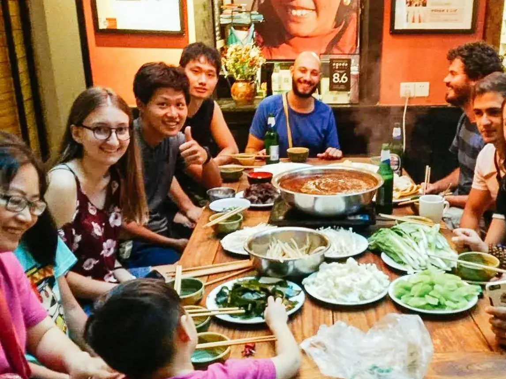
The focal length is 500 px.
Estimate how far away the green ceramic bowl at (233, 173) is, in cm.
324.8
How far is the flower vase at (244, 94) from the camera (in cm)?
460.5
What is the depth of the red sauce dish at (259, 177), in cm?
304.1
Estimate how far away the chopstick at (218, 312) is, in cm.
152.4
